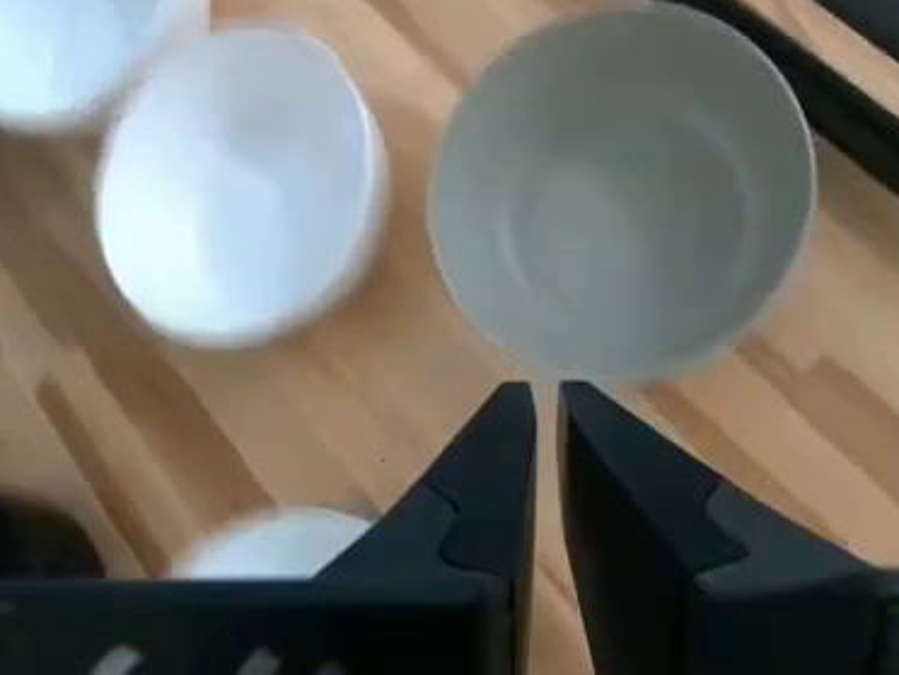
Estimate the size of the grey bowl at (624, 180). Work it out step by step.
Physical span ≈ 16.2 cm
Edges: (431, 191), (813, 191)
Span in the image = 813 - 431 = 382 px
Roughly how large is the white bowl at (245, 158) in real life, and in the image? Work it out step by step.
Physical span ≈ 15.6 cm
Edges: (104, 253), (372, 119)
Span in the image = √((372 - 104)² + (253 - 119)²) = 300 px
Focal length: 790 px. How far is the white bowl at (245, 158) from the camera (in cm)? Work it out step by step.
Depth = focal length × physical span / span in the image = 790 × 15.6 / 300 = 41.1 cm
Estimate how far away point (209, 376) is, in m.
0.447
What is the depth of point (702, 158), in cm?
37.6
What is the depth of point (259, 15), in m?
0.477
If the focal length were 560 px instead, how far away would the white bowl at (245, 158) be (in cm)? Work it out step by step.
Depth = focal length × physical span / span in the image = 560 × 15.6 / 300 = 29.1 cm
